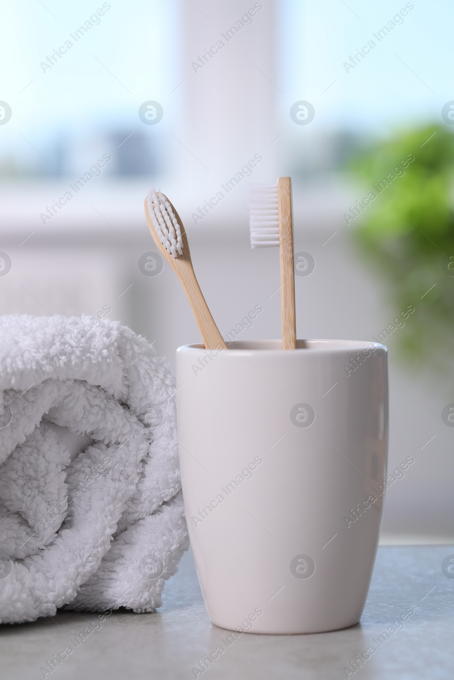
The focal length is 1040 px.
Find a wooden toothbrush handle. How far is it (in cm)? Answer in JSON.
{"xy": [286, 264], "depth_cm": 39.3}
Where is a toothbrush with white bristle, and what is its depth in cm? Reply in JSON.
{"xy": [280, 237], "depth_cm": 39.2}
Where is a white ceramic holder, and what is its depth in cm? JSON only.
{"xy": [283, 478], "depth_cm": 36.7}
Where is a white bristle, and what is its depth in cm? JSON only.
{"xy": [165, 222], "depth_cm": 39.6}
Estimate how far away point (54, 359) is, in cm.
38.1
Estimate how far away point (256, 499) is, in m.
0.37
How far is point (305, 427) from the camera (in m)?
0.37
